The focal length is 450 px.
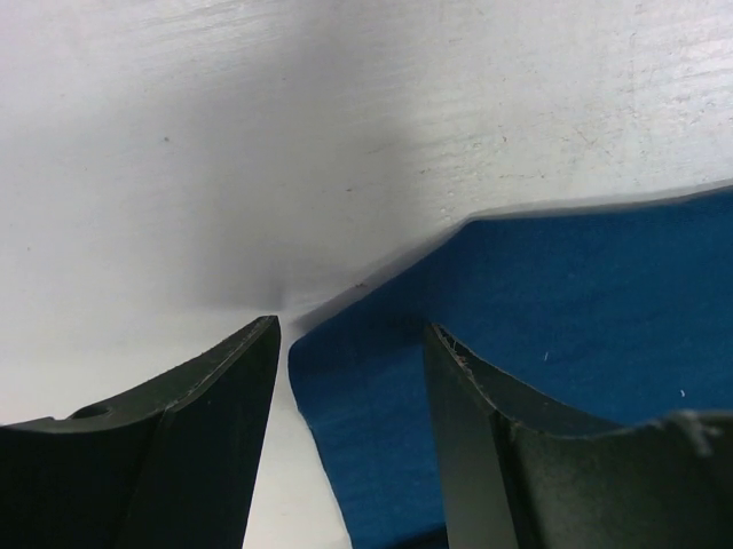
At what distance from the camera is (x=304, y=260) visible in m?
0.149

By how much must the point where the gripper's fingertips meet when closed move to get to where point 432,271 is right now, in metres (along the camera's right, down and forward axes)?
(0.028, -0.020, 0.006)

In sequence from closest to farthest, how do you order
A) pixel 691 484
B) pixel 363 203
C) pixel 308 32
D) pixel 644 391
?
1. pixel 691 484
2. pixel 308 32
3. pixel 363 203
4. pixel 644 391

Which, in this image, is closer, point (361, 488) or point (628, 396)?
point (628, 396)

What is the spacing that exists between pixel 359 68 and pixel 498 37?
0.037 meters

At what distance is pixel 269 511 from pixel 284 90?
0.215m

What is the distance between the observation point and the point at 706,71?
0.124m

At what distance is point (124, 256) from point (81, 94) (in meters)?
0.049

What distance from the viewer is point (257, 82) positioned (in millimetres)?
117

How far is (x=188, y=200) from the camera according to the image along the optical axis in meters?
0.134

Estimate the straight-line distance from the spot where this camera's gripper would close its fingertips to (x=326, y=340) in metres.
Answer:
0.023

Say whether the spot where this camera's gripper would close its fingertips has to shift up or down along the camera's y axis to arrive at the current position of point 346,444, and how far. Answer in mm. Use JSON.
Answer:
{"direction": "down", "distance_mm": 59}

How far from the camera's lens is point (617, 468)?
0.040 metres

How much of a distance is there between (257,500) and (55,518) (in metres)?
0.203

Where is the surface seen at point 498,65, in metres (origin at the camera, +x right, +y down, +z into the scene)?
(0.036, -0.057, 0.119)

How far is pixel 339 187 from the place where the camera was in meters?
0.135

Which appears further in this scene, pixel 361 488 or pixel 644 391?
pixel 361 488

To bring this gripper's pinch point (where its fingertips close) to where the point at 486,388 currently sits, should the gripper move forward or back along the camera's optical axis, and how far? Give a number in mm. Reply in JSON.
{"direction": "back", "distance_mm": 61}

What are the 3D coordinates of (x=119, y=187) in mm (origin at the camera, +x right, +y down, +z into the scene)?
(-71, -27, 129)

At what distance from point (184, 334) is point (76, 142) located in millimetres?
72

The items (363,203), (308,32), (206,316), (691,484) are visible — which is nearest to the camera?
(691,484)

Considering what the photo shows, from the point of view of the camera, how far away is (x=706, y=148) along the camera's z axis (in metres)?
0.138

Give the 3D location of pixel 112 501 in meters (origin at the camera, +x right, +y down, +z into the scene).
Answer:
(-0.033, 0.029, 0.058)

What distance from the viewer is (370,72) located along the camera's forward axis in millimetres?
117

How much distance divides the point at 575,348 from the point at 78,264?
0.185 m

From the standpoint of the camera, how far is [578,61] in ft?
0.394

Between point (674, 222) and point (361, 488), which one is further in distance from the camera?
point (361, 488)
